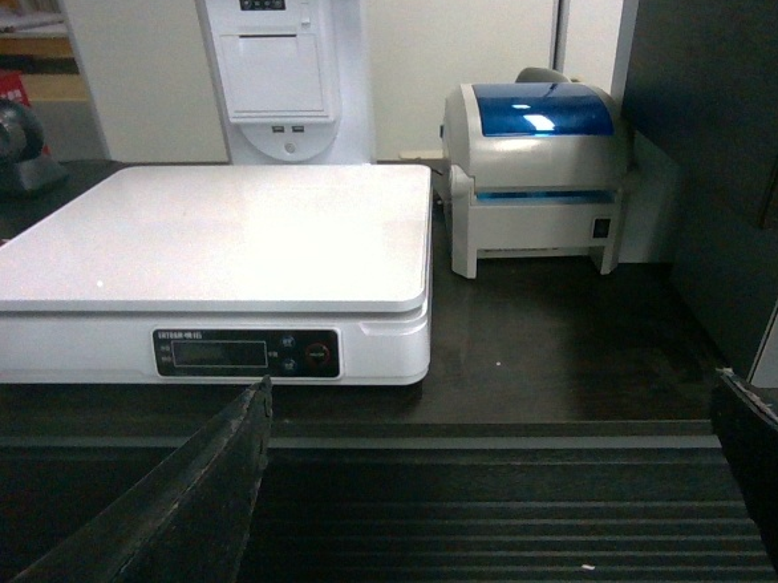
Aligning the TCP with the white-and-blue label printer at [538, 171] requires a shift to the right.
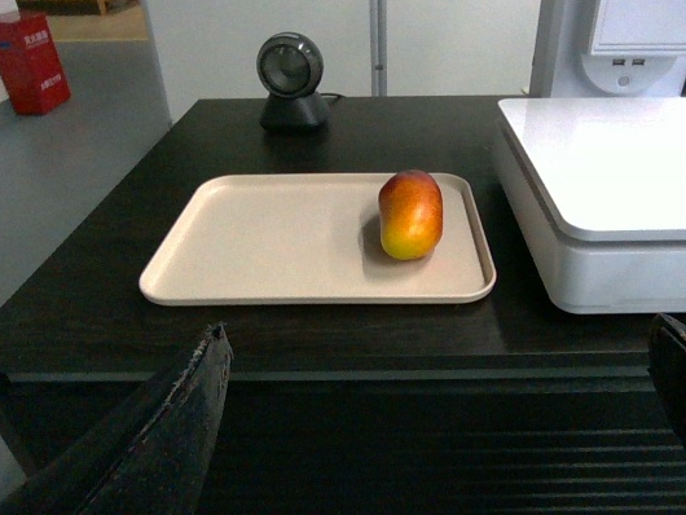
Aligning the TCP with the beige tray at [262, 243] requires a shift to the left.
